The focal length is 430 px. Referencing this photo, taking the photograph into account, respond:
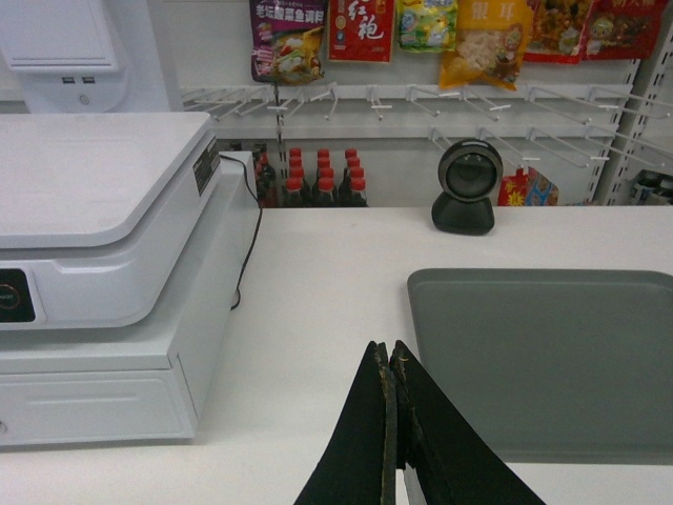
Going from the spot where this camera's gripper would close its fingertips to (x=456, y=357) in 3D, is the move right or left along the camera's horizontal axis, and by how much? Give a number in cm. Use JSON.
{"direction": "right", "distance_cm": 10.1}

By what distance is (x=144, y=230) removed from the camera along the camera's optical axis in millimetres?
288

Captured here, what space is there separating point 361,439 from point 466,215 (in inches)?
23.68

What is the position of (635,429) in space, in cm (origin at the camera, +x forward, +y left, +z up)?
(36.2, -24.6, -14.4)

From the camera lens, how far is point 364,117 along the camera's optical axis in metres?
1.062

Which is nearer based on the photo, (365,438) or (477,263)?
(365,438)

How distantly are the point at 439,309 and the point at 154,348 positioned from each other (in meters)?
0.310

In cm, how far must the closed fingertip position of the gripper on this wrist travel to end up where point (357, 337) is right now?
36.1

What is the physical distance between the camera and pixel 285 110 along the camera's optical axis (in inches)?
41.16

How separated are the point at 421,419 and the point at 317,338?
385 millimetres

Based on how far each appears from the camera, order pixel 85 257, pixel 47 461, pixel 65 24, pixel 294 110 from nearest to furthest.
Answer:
pixel 85 257 → pixel 47 461 → pixel 65 24 → pixel 294 110

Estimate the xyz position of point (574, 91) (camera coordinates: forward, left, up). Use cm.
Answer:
(104.8, -56.3, 42.3)

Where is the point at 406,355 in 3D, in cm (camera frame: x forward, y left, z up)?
(9.2, -1.3, -2.0)

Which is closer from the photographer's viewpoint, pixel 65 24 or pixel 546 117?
pixel 65 24

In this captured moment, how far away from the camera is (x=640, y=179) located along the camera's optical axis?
1149mm

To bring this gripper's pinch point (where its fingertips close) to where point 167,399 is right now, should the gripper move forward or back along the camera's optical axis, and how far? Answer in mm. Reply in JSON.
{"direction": "forward", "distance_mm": 208}

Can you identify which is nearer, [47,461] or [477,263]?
[47,461]

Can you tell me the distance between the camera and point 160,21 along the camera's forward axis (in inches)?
20.87

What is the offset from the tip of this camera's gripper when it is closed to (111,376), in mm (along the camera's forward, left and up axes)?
(191, 171, -57)

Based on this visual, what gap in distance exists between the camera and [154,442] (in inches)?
13.61

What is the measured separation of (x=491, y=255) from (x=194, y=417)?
440mm

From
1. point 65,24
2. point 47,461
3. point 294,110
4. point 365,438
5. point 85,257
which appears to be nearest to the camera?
point 365,438

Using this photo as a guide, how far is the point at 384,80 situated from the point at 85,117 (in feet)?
2.352

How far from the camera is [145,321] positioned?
0.306m

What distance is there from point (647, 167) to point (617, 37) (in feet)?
1.187

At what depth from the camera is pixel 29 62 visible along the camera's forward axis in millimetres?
487

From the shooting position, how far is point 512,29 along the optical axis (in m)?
0.928
